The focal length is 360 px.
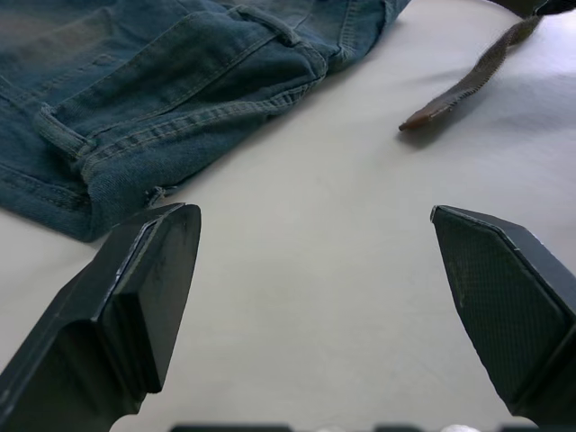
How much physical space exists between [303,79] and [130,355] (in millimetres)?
263

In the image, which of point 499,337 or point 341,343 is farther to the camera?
point 341,343

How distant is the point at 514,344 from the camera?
0.215 ft

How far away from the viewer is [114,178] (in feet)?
0.679

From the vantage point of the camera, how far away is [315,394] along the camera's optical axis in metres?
0.139

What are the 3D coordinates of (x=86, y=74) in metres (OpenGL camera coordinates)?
(-0.161, 0.114, -0.286)

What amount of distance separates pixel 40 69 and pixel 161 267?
12.29 inches

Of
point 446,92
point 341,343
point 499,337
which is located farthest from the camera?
point 446,92

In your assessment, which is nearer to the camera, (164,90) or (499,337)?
(499,337)

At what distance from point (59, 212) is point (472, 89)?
12.02 inches

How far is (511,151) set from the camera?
9.58 inches

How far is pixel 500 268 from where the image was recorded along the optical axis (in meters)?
0.069

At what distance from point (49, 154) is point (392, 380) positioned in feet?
0.801

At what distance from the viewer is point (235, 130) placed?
252mm

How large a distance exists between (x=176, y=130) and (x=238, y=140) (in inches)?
1.65

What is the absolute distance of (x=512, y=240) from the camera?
0.229 feet

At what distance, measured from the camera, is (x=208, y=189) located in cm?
21.5

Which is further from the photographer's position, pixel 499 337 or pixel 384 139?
pixel 384 139

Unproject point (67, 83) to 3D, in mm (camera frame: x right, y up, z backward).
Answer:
(-171, 103, -277)

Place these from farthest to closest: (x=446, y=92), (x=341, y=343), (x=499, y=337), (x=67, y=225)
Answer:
1. (x=446, y=92)
2. (x=67, y=225)
3. (x=341, y=343)
4. (x=499, y=337)

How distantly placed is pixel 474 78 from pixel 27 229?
1.122ft

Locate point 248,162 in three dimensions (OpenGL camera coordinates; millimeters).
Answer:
(-24, 34, -232)

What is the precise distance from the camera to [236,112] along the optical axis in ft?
0.829
